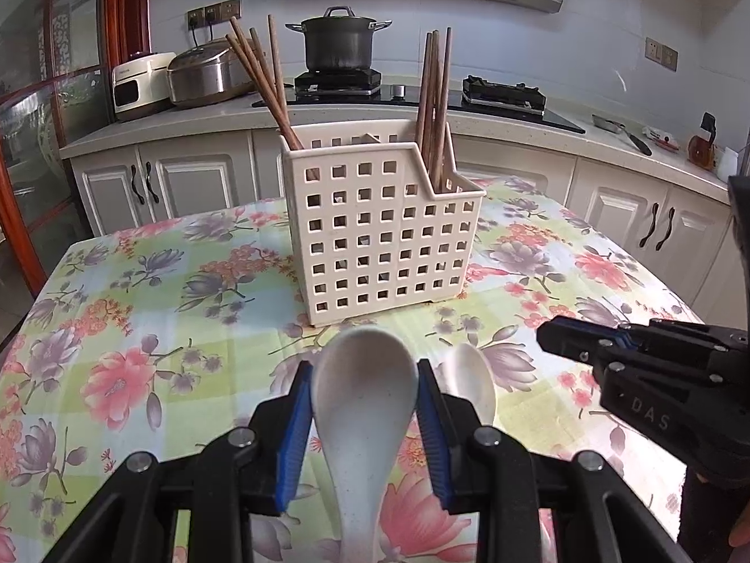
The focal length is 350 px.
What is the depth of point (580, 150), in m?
0.605
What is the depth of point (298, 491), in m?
0.180
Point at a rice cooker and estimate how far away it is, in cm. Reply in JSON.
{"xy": [140, 79], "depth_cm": 85.2}
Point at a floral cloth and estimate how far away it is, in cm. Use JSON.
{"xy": [159, 333], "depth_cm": 27.9}
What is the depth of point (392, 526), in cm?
16.3
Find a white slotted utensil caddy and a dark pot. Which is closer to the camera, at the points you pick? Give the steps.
White slotted utensil caddy: pixel (377, 241), depth ≈ 25.4 cm
Dark pot: pixel (339, 43), depth ≈ 75.9 cm
Comparison: 25.4 < 75.9
Answer: white slotted utensil caddy
